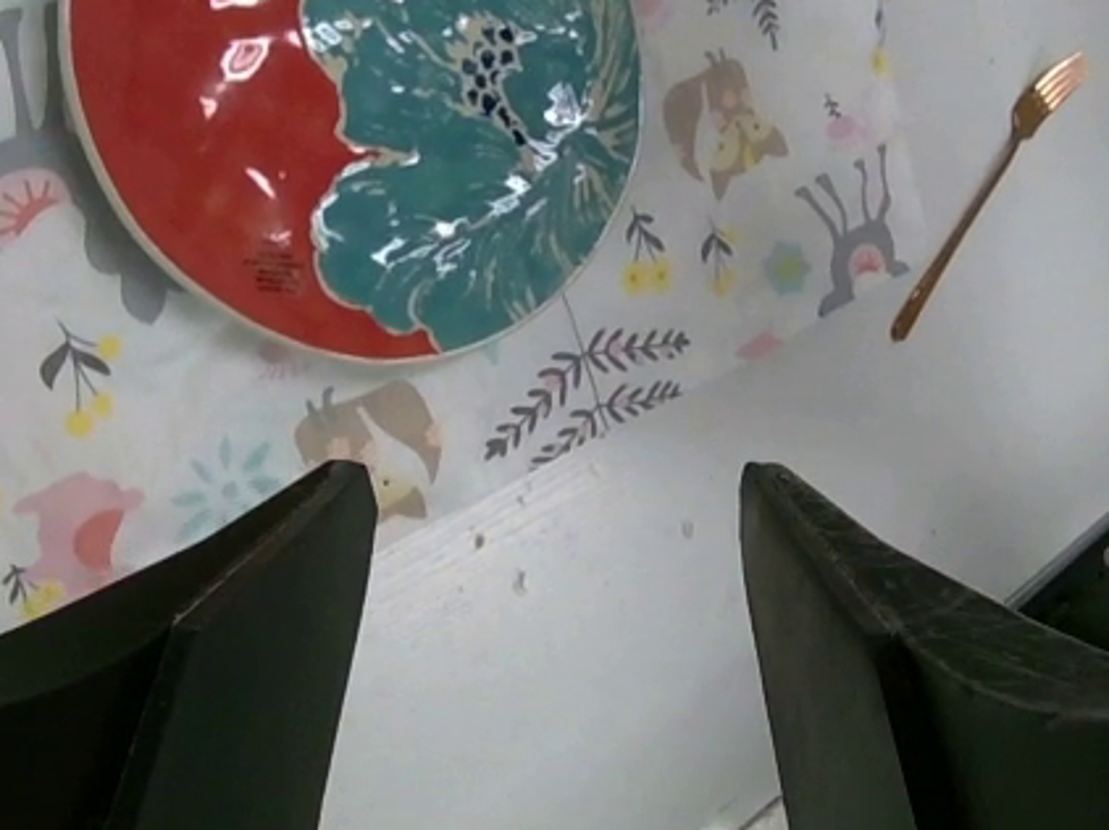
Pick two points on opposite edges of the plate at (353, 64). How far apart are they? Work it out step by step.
Physical size ≈ 21.0 cm
Edges: (64, 48), (637, 48)
Size in pixels = 637 - 64 = 573 px
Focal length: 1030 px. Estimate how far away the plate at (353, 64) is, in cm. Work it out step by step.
Depth = focal length · physical size / size in pixels = 1030 · 21.0 / 573 = 37.7 cm
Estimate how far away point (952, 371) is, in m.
0.58
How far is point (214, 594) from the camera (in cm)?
9.3
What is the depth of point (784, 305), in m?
0.50
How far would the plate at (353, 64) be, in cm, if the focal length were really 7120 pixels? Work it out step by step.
Depth = focal length · physical size / size in pixels = 7120 · 21.0 / 573 = 260.9 cm
